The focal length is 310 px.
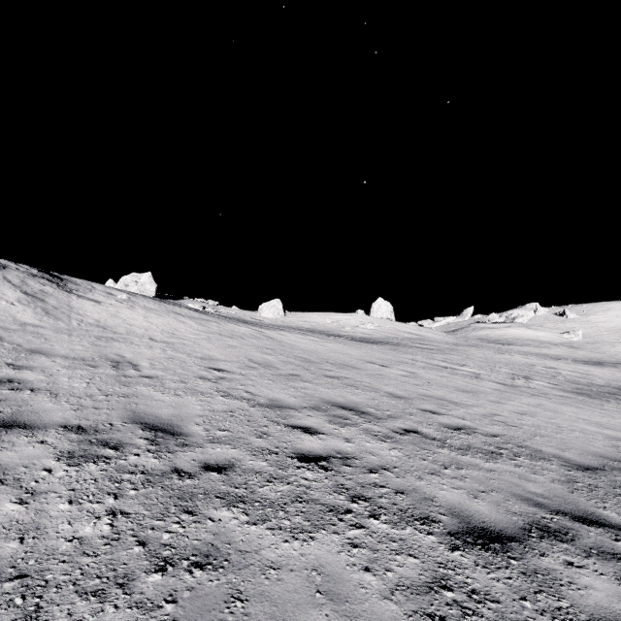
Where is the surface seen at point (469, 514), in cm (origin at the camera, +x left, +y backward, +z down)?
(-186, -364, 239)

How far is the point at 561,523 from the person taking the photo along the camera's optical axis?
12.2 ft

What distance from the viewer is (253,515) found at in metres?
3.07

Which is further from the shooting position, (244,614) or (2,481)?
(2,481)

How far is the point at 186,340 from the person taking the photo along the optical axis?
12078 millimetres

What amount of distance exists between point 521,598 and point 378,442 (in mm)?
2991

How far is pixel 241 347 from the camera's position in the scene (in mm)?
12586

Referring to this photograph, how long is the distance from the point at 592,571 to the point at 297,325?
31128 millimetres

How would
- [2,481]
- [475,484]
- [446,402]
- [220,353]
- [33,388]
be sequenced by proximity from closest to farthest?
[2,481] → [475,484] → [33,388] → [446,402] → [220,353]

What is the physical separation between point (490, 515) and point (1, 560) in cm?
461

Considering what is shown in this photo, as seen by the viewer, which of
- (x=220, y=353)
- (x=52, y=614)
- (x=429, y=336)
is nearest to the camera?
(x=52, y=614)

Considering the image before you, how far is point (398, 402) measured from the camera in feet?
27.8

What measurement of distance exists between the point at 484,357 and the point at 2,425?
90.8 ft

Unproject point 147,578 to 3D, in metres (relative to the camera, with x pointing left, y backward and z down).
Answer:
(1.16, -2.21, 1.91)

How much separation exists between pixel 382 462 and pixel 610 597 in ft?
8.35

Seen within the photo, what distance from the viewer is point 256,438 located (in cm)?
485

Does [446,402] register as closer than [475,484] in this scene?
No

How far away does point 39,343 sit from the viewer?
7.93 meters

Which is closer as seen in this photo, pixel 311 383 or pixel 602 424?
pixel 311 383

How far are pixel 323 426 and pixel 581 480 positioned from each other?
4356mm

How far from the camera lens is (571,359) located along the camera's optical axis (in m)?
36.5

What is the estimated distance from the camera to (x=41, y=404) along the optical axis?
188 inches

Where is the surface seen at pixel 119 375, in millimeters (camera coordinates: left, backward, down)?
(4238, -6902, 1434)
